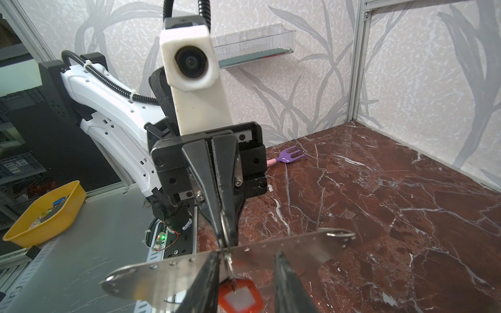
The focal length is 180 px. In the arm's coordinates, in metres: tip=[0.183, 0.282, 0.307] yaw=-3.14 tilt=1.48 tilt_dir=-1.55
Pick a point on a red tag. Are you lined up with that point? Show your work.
Red tag: pixel (248, 295)
Going straight down, the gripper lands at: (243, 262)
Error right in the picture ~ 0.000 m
Error up in the picture ~ -0.007 m
Picture right, in the arm's axes = (cos(yaw), sin(yaw)) = (cos(-3.14), sin(-3.14)) = (-1.000, -0.002)
Picture up, in the arm's axes = (-sin(yaw), cos(yaw)) = (0.002, -1.000)
Move = error right * picture right + error up * picture up = 0.000 * (-1.000, -0.002) + (-0.007) * (0.002, -1.000) = (0.000, 0.007) m
New position = tip + move = (0.183, 0.282) + (0.000, 0.007) = (0.183, 0.289) m
Distance to move = sqrt(0.000**2 + 0.007**2) = 0.007 m
Lined up (within 0.02 m)? 0.007 < 0.02, so yes
